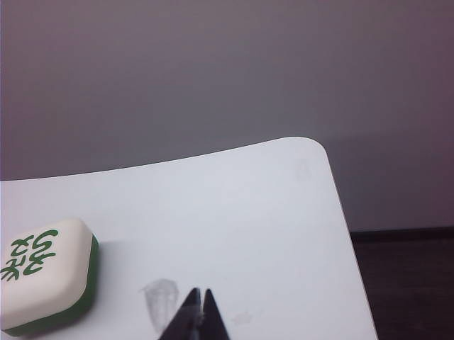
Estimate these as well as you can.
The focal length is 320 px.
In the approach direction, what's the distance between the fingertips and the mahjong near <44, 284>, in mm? Looks like 123 mm.
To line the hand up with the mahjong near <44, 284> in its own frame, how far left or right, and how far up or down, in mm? You'd move 157 mm left and 152 mm down.
